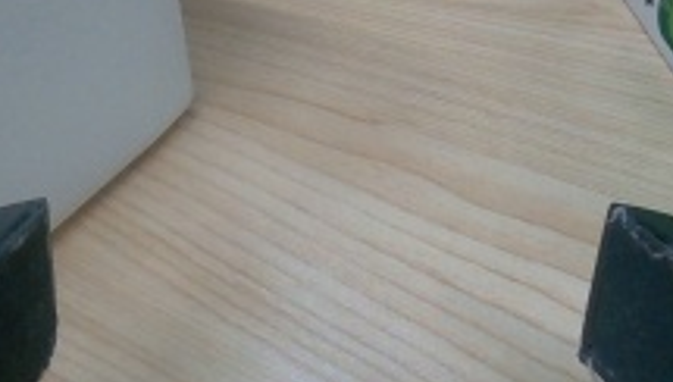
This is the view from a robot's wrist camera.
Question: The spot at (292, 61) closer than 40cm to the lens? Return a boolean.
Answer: True

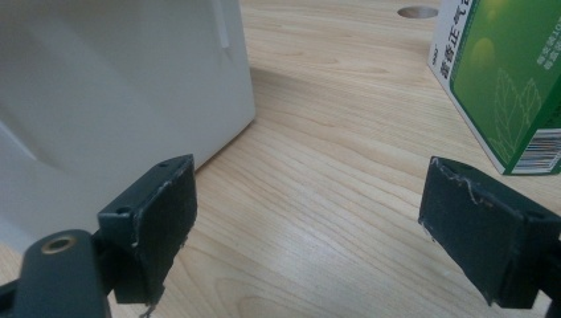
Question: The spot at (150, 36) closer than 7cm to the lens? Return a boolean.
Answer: False

